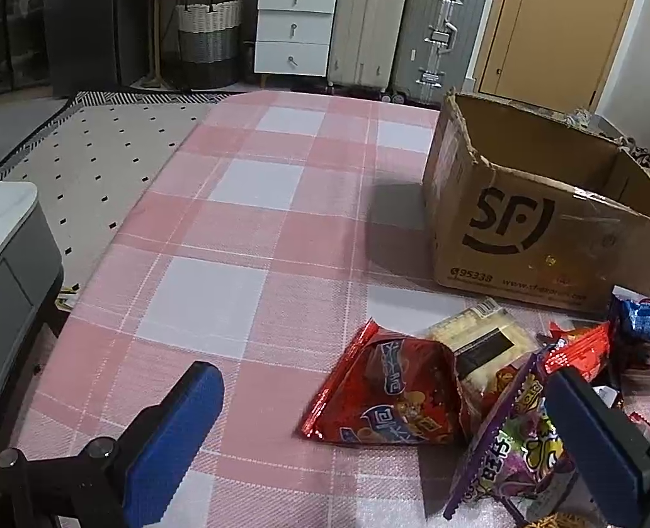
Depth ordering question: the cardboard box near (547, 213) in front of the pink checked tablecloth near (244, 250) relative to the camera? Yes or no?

Yes.

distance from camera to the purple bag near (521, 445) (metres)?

Roughly 0.18 meters.

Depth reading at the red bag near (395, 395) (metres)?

Roughly 0.21 meters.

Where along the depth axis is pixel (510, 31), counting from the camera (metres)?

Roughly 2.22 meters.

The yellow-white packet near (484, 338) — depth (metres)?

Roughly 0.27 meters.

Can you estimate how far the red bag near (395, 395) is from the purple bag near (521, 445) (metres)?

Roughly 0.08 meters.

